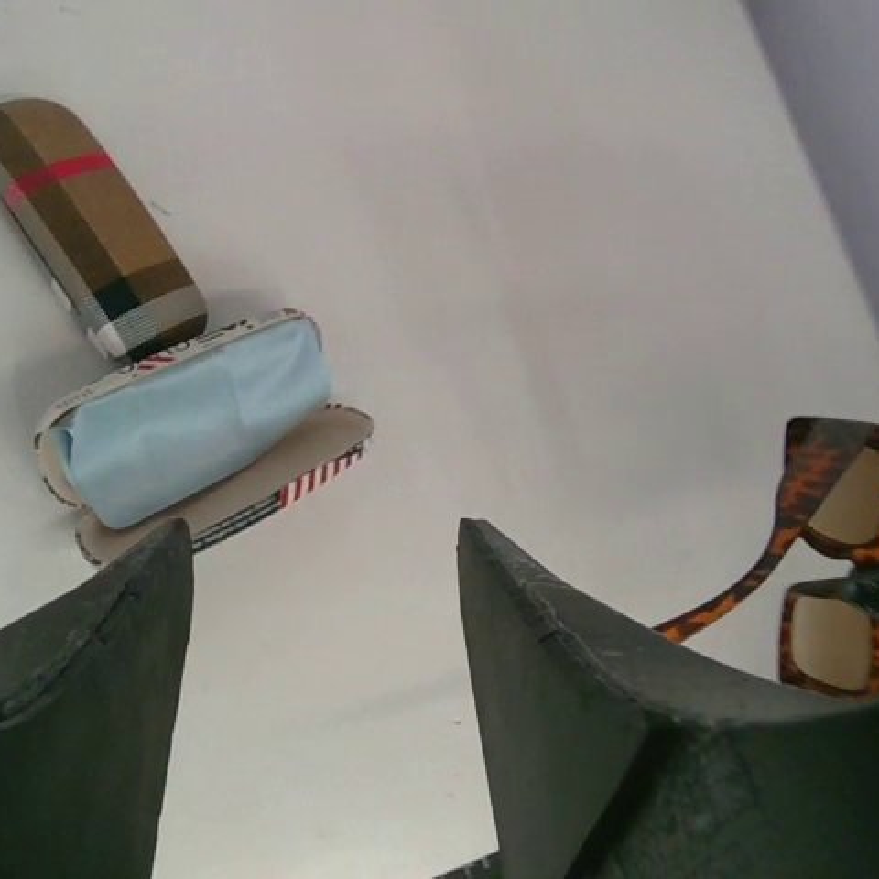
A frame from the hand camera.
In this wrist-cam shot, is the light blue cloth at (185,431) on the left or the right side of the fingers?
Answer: left
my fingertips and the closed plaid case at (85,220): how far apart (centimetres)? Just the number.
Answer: 30
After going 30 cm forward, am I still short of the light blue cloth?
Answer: No.
